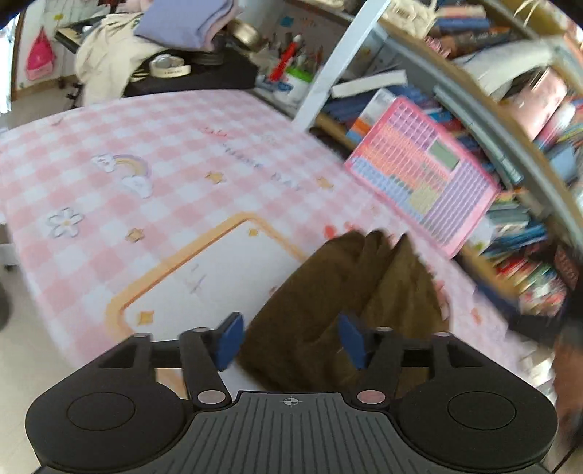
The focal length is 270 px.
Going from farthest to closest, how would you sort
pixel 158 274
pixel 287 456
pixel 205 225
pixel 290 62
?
pixel 290 62 > pixel 205 225 > pixel 158 274 > pixel 287 456

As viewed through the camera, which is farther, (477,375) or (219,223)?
(219,223)

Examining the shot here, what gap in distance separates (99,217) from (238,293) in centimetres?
15.6

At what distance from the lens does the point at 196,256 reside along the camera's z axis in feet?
0.800

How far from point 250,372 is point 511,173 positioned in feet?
1.960

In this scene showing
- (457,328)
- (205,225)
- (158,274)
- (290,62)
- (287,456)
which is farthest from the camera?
(290,62)

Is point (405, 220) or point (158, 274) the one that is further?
point (405, 220)

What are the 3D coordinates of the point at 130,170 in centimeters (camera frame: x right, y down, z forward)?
(-18.8, -9.6, 26.8)

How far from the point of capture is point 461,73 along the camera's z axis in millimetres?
373

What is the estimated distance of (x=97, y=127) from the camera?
0.925 ft

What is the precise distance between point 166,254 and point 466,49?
0.684m

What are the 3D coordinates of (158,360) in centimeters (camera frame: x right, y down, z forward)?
(-4.7, 3.8, 8.3)

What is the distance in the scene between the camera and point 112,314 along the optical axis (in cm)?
17.1

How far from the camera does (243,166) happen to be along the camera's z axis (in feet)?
1.228

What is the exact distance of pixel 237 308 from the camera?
0.759 ft

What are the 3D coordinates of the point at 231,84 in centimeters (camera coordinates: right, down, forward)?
(-14.7, -40.8, 56.1)

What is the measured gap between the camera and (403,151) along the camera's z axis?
504mm

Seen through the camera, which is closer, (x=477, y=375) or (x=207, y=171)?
(x=477, y=375)

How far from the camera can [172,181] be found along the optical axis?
289 millimetres

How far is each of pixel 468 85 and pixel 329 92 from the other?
0.304 meters

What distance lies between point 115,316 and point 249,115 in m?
0.470

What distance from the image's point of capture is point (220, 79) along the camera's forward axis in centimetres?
52.0

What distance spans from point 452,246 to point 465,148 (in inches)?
8.92
